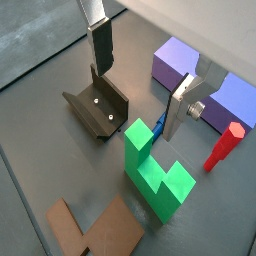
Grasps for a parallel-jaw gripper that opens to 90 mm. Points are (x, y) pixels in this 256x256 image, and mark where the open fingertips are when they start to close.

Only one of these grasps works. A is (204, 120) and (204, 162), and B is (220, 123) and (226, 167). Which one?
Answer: B

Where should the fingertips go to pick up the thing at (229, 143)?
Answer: [[214, 131], [238, 157]]

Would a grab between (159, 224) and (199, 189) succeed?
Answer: No

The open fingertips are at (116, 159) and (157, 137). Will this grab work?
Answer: Yes

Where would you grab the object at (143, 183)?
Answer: [[125, 174], [162, 142]]

